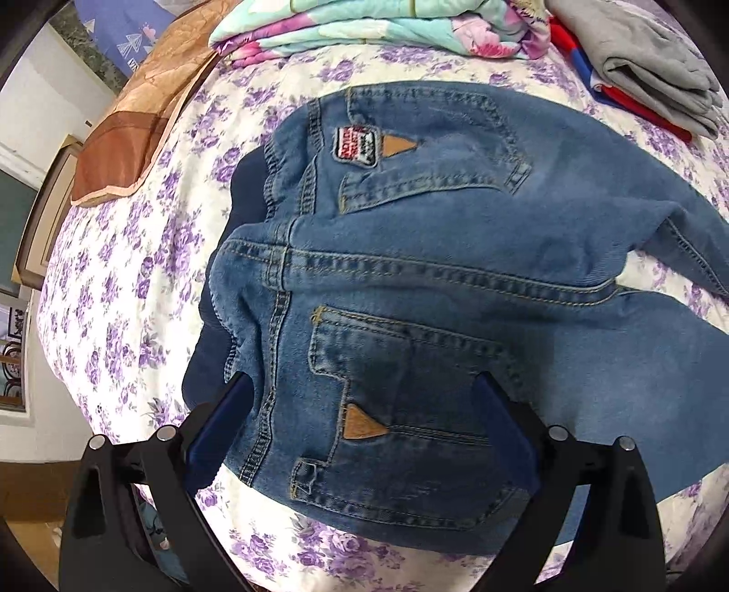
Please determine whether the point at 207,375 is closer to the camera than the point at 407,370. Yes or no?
no
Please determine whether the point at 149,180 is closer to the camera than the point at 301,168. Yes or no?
no
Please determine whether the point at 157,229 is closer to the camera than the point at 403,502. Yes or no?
no
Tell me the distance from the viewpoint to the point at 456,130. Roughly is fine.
Estimated at 159 mm.
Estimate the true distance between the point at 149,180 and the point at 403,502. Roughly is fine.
My estimate is 419 mm.
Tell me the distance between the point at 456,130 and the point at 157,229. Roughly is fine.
Best guess: 288 mm.
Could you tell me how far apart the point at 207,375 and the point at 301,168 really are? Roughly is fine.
Looks like 158 mm.
